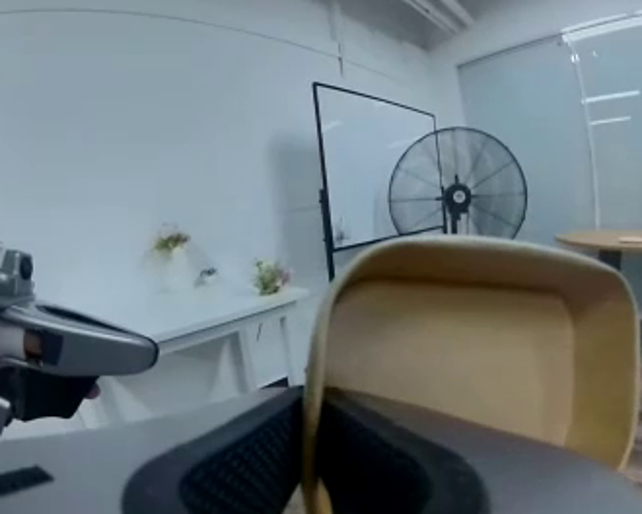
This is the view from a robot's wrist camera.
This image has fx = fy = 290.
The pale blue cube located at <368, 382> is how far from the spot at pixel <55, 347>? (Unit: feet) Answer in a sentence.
I can't tell, because I don't see any pale blue cube.
Please compute the straight-line distance between the spot at pixel <314, 213> and the spot at pixel <226, 145>. (Unit: feet) Tell me briefly.
Best guess: 2.2 ft.
Determine the distance from the container located at <475, 337> to the spot at pixel <148, 405>. (Unit: feet) Tell me briefly.
I get 5.3 ft.
